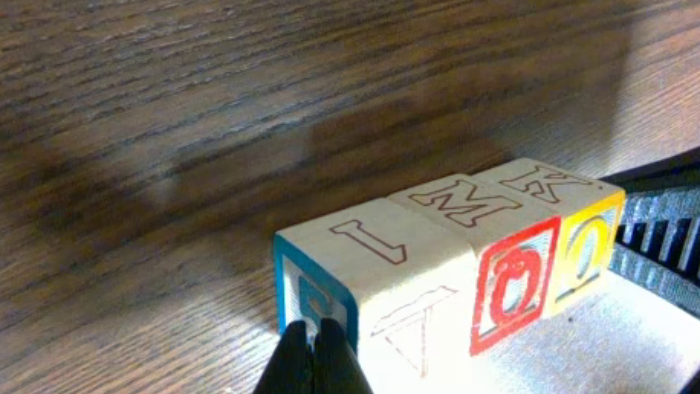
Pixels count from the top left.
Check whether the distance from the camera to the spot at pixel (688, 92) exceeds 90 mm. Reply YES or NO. YES
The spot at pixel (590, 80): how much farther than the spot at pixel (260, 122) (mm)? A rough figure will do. around 72 mm
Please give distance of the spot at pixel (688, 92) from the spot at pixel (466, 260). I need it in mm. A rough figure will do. around 183 mm
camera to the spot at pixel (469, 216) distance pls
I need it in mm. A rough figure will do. around 116 mm
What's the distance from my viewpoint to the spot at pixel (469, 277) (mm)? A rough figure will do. around 103 mm
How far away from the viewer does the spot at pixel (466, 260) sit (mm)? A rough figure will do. around 101 mm
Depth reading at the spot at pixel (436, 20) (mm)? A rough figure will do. around 116 mm
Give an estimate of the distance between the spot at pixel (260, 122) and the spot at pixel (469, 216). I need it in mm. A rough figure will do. around 53 mm
